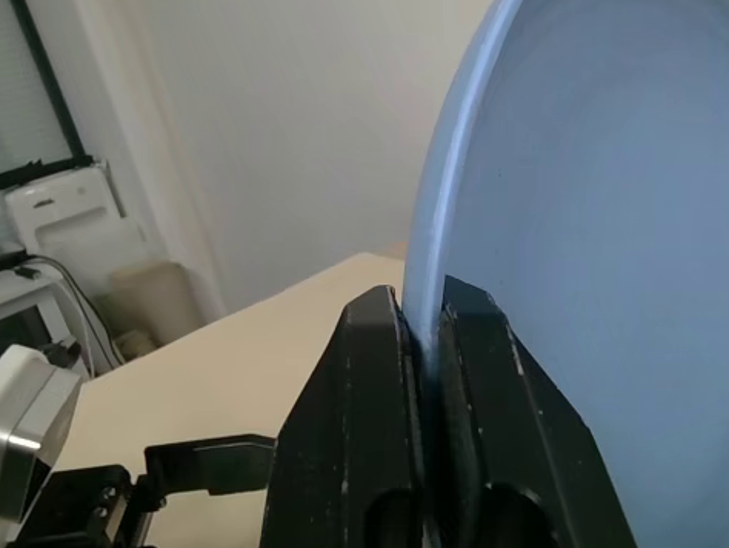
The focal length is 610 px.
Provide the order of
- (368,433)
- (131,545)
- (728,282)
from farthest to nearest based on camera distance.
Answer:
1. (131,545)
2. (728,282)
3. (368,433)

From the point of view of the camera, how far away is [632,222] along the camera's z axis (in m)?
0.139

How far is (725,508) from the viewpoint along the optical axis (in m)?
0.161

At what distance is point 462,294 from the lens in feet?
0.264

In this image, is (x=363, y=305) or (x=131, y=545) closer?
(x=363, y=305)

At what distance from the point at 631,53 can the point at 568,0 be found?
0.084 ft

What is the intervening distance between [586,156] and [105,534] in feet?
0.645

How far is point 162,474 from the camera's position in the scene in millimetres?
253

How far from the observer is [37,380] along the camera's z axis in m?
0.193

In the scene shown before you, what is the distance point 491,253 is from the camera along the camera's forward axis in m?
0.115

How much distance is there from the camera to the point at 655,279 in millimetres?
146

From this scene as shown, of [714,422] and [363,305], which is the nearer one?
[363,305]

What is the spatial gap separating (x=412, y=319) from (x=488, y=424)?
0.063ft

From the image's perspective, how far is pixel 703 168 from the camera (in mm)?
153

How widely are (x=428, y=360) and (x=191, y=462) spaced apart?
0.203m

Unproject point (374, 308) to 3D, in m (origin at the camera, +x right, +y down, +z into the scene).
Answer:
(0.001, 0.004, 0.079)

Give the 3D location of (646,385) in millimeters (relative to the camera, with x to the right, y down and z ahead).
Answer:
(68, 27, 148)

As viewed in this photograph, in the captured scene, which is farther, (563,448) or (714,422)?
(714,422)

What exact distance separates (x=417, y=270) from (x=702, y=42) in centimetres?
11.3

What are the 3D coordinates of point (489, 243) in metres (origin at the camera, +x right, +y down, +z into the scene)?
(0.023, -0.006, 0.114)

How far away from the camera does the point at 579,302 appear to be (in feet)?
0.431

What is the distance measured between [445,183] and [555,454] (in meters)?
0.036

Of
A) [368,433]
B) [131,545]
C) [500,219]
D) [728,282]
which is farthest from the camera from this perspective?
[131,545]
